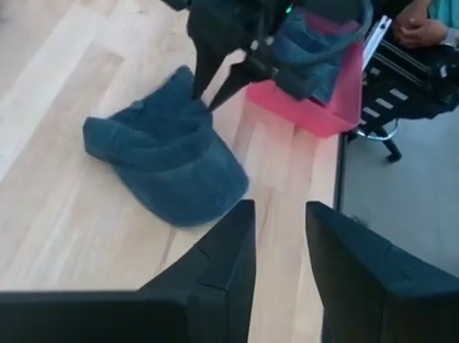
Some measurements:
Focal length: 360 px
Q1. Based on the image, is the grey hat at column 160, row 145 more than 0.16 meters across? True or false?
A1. False.

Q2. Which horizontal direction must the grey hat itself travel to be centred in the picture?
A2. right

